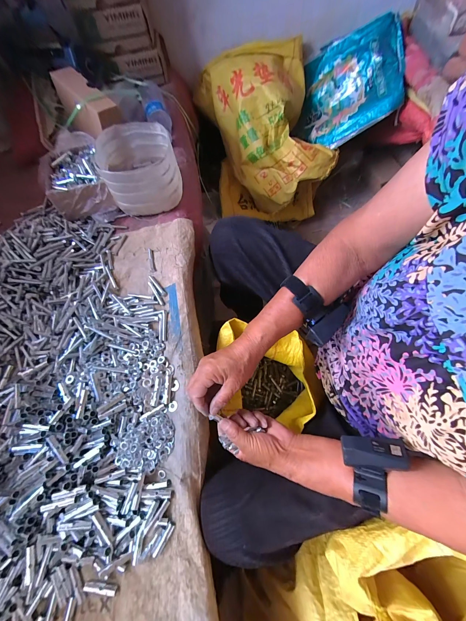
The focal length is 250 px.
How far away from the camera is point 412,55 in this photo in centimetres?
71.5

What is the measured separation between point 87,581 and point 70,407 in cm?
22.9

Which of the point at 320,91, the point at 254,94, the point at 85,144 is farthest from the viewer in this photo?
the point at 320,91

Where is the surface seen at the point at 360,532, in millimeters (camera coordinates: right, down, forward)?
(181, 316, 351)

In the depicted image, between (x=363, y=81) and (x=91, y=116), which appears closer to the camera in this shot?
(x=91, y=116)

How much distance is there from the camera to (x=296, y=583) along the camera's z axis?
16.35 inches

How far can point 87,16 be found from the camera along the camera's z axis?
2.073ft

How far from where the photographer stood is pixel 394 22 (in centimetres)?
72.4

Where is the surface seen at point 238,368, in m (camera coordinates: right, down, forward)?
(0.008, 0.083, 0.351)

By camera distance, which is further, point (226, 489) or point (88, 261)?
point (88, 261)

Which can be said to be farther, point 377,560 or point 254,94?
point 254,94

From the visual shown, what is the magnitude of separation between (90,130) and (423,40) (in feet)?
3.165

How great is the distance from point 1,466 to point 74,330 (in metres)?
0.227

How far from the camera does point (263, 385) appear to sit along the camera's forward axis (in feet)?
2.154

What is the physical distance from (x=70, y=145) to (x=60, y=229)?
22.3cm

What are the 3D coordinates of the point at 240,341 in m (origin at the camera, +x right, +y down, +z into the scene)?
(0.011, 0.047, 0.369)

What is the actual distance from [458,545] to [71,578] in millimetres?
471

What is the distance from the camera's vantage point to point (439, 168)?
218mm

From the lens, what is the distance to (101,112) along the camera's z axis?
0.536 metres

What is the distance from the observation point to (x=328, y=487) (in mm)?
327

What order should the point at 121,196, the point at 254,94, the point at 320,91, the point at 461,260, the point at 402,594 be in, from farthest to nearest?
the point at 320,91
the point at 254,94
the point at 121,196
the point at 402,594
the point at 461,260

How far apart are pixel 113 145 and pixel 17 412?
557 millimetres

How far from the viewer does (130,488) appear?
35.9 cm
